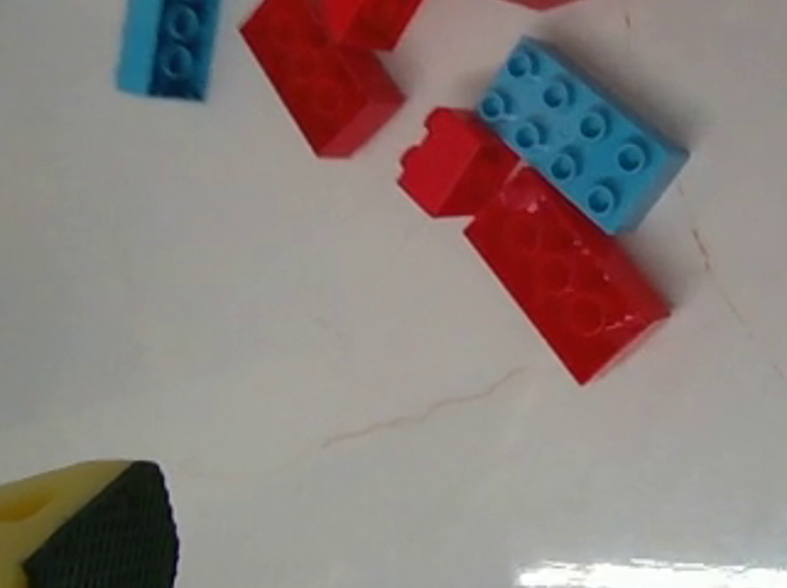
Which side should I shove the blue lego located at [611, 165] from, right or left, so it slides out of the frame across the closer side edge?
left

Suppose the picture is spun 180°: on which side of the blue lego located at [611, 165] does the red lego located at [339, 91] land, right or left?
right

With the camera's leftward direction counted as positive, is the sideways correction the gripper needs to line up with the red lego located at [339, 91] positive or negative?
positive

